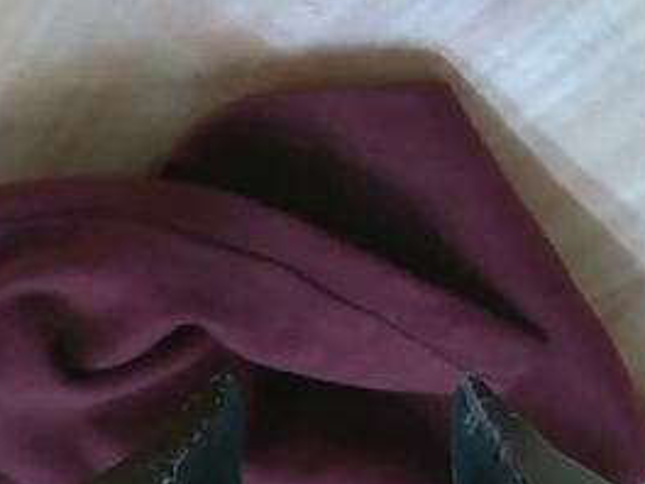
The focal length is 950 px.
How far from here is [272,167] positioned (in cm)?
19.2

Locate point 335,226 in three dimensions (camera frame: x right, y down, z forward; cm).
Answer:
(0.3, -0.3, 19.6)

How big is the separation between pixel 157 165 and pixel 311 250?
0.119ft

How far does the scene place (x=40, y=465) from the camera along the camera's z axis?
0.713 ft

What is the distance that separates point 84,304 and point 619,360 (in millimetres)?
111

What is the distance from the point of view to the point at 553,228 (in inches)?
7.96

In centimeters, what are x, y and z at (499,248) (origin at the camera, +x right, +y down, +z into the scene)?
(3.6, 0.1, 18.9)

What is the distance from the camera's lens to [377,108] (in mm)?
181

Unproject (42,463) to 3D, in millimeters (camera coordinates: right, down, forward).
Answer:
(-64, 51, 217)

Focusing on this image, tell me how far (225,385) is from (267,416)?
77mm

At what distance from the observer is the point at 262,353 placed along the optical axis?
0.193 meters

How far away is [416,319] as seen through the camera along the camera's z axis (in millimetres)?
189

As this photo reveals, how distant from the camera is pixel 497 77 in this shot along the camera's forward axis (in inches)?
7.02

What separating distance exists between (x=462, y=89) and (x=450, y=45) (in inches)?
0.41

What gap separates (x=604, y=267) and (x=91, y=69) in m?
0.118

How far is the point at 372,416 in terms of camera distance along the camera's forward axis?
22.4 centimetres

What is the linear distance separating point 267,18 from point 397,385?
0.266ft

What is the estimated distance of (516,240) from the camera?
18.8 centimetres
